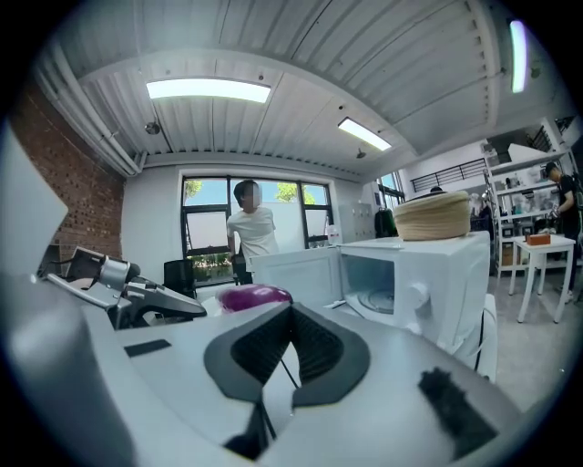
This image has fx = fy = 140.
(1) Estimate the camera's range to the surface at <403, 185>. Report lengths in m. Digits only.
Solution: 3.92
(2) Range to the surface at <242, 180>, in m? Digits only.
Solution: 2.78
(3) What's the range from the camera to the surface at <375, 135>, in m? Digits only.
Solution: 1.63
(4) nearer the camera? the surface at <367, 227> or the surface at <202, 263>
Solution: surface at <202, 263>
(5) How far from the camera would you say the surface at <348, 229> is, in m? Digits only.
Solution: 3.23
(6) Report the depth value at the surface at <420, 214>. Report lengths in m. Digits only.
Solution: 0.24
